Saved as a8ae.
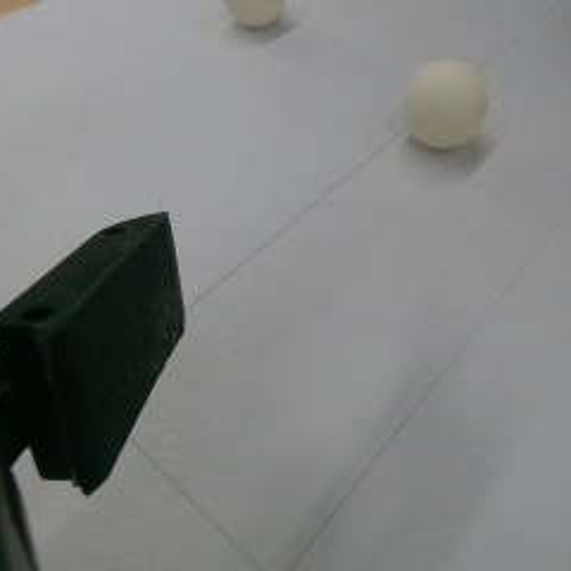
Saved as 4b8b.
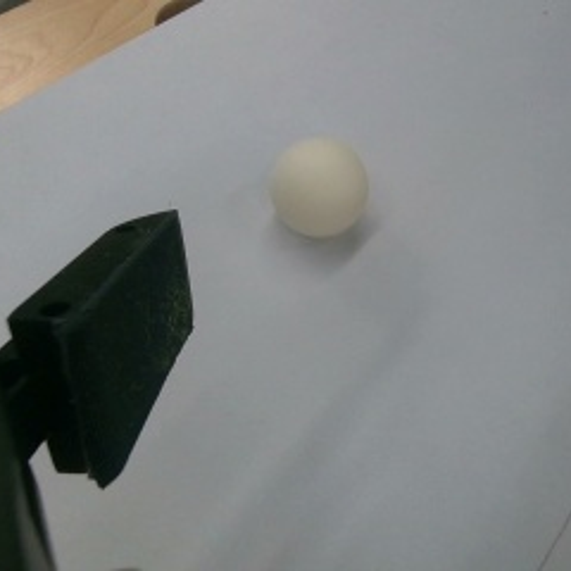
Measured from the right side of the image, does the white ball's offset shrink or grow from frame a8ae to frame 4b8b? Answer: grow
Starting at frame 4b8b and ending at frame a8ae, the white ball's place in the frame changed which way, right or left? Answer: right
